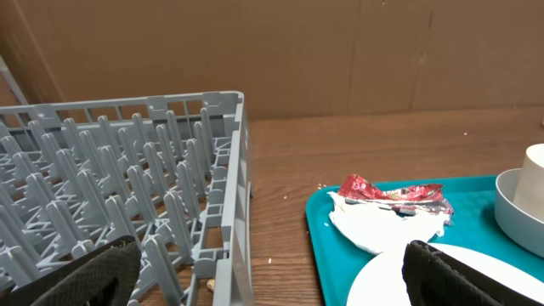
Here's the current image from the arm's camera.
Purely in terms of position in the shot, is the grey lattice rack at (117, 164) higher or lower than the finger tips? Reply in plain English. The grey lattice rack at (117, 164) is higher in the shot.
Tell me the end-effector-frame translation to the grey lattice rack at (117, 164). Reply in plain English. Move the gripper 7.5 inches left, 3.5 inches down and 9.0 inches forward.
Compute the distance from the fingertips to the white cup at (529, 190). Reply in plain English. Around 12.3 inches to the white cup at (529, 190).
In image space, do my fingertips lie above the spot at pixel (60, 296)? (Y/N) Y.
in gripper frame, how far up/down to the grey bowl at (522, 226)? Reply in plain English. In the gripper's frame, the vertical correction needed to align with the grey bowl at (522, 226) is 4.4 inches down.
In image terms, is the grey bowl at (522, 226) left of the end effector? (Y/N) N
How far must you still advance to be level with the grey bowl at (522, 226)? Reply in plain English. Roughly 5.6 inches ahead of the tips.
